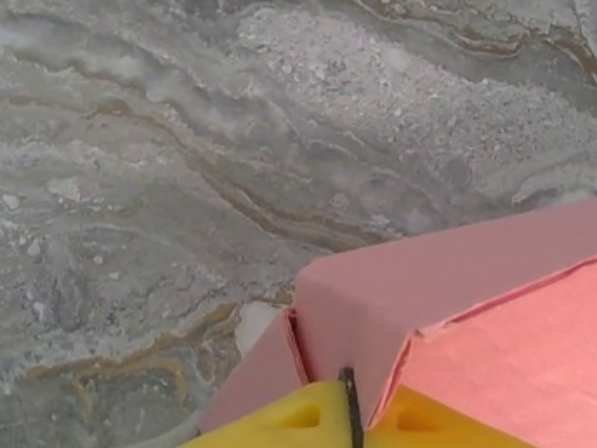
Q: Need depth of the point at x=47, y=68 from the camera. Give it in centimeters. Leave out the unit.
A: 23.3
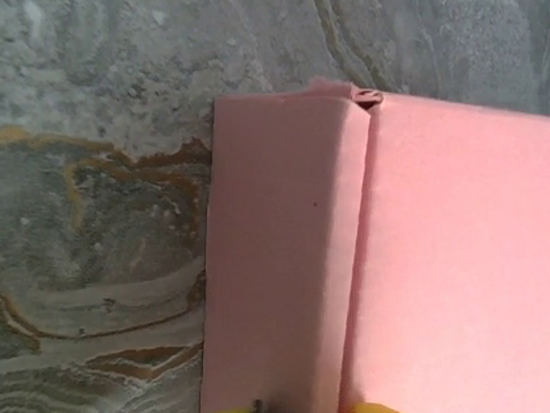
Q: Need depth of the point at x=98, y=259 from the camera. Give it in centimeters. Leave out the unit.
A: 9.2
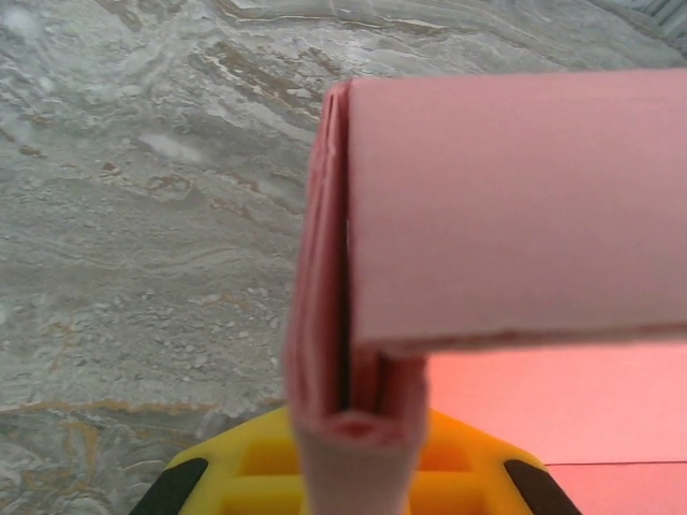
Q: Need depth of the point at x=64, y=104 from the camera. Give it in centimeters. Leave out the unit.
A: 21.9
